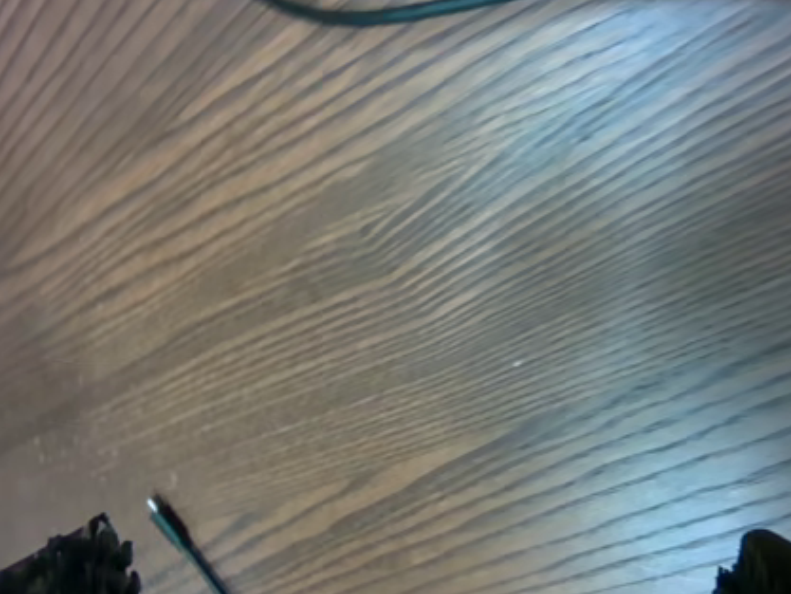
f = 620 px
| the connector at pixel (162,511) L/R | Left |
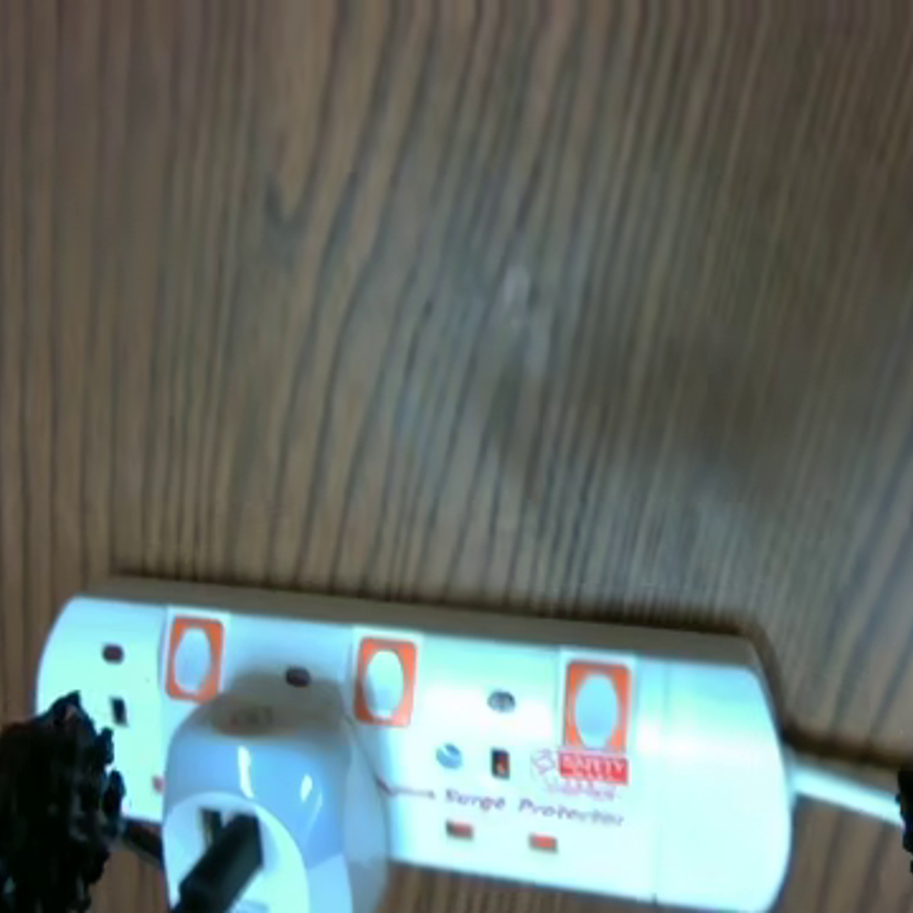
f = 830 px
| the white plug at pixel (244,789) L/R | Left |
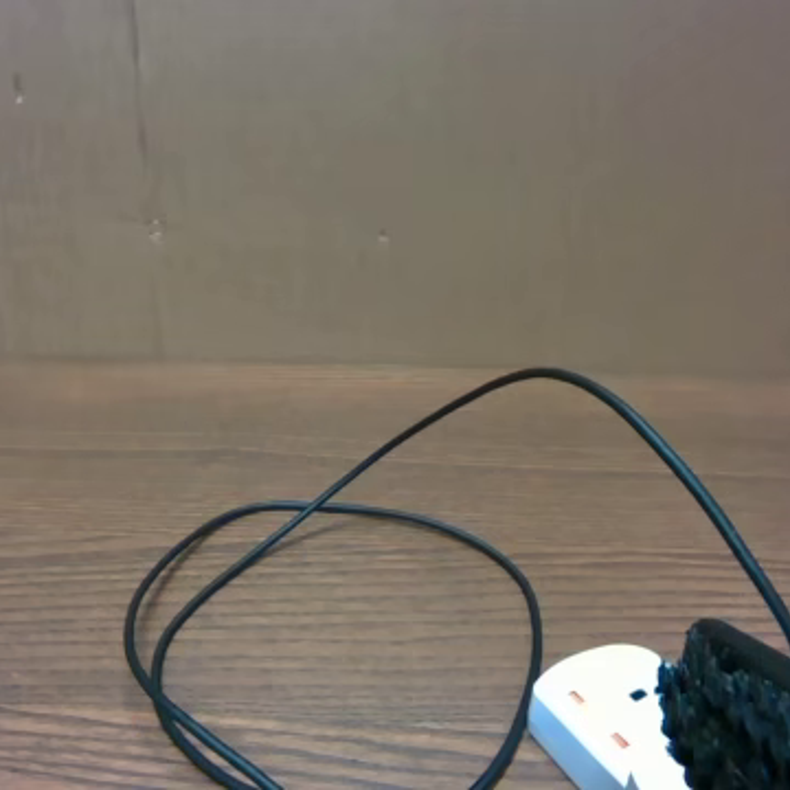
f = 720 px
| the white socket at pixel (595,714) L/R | Right |
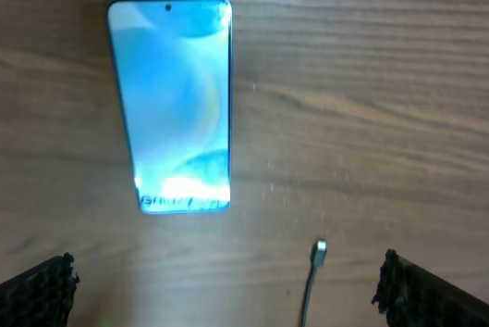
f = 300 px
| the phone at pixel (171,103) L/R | Left |
